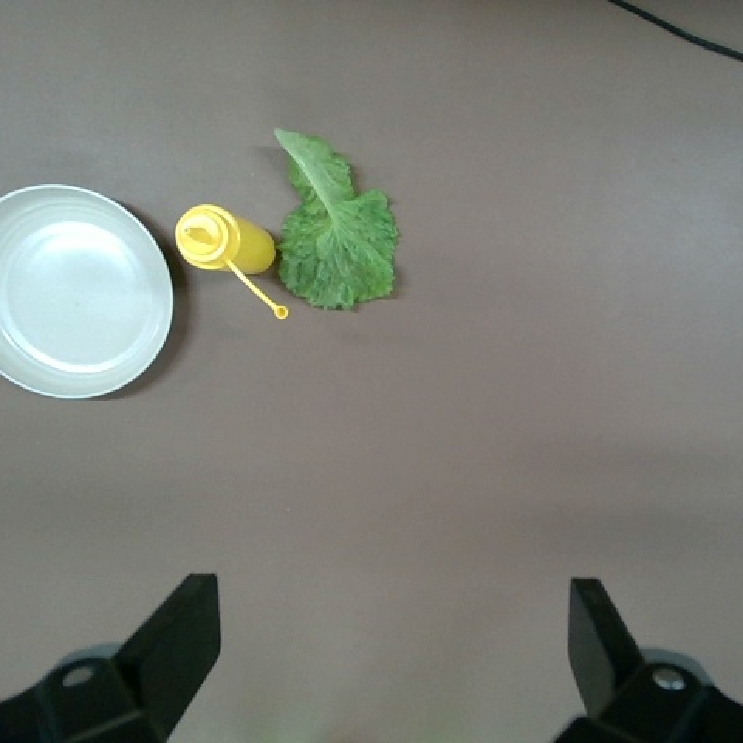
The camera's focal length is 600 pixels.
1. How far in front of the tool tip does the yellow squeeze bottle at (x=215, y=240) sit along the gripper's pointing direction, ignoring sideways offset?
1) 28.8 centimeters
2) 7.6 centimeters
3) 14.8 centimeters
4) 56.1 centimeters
1) 28.8 centimeters
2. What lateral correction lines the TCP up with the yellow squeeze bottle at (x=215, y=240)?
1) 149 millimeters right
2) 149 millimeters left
2) 149 millimeters left
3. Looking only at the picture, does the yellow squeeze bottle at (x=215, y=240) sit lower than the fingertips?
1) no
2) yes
1) no
